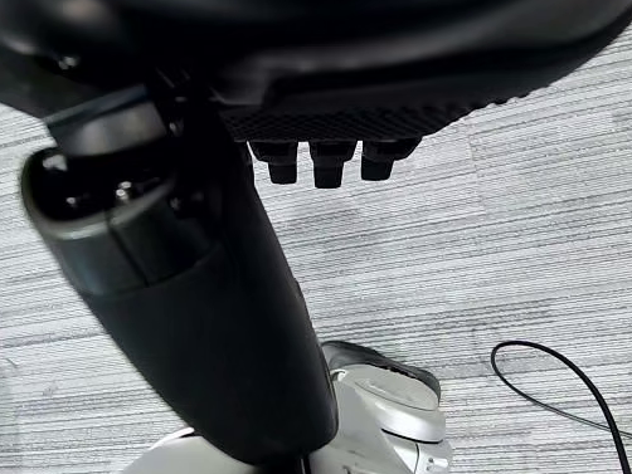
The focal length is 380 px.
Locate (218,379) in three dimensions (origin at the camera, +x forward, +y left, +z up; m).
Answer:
(0.064, 0.017, -0.025)

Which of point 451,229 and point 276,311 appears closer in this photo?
point 276,311

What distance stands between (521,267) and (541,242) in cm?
4.9

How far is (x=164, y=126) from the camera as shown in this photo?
0.053 m

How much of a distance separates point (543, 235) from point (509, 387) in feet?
0.782

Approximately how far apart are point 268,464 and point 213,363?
0.114 feet

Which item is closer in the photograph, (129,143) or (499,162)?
(129,143)

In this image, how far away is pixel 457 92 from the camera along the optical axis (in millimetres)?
64

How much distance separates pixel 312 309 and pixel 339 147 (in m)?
0.532

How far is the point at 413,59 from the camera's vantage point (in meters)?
0.057

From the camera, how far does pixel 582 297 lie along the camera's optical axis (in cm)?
57.5

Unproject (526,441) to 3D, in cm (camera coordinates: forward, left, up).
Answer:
(55.5, -31.3, -30.5)

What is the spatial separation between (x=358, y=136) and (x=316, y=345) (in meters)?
0.046

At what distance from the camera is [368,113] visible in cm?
7.2

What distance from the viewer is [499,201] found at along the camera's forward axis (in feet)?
2.018

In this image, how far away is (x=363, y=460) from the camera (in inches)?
4.08

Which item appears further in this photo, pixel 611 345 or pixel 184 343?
pixel 611 345

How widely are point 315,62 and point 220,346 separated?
4.6cm

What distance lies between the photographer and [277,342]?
69 millimetres

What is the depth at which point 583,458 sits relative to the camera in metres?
0.541

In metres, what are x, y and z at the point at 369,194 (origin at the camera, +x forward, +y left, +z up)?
(0.650, -0.090, 0.072)
